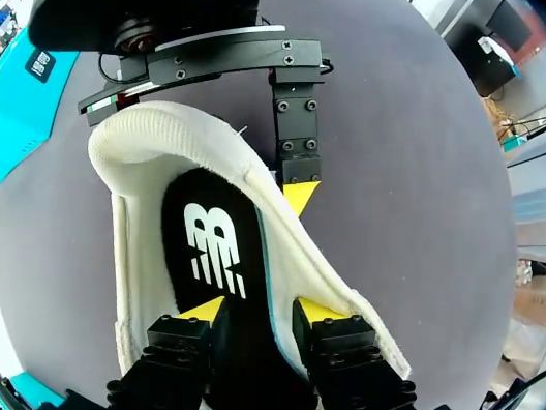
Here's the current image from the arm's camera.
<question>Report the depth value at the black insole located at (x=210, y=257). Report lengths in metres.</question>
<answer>0.124 metres</answer>
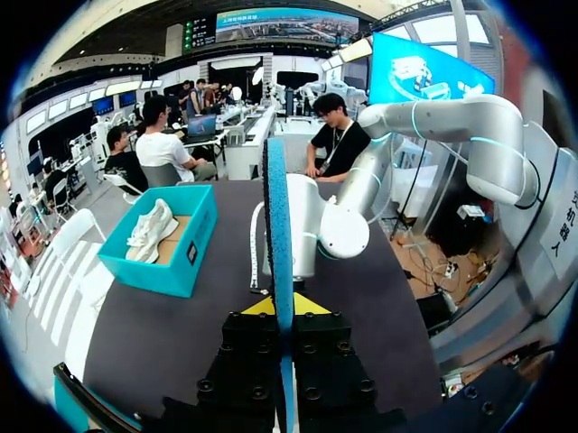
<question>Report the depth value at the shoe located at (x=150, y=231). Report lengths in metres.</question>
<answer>0.497 metres</answer>
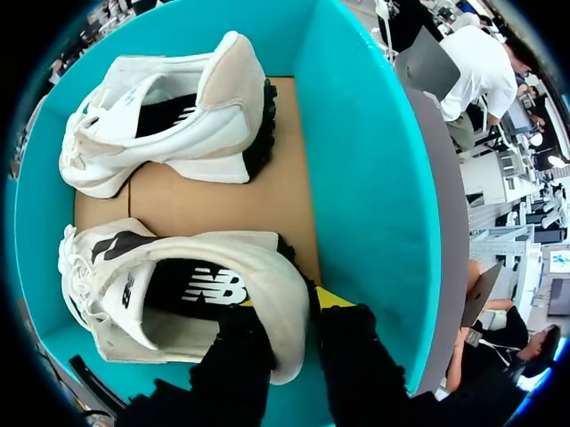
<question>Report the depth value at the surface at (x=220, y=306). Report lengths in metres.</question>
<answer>0.126 metres</answer>
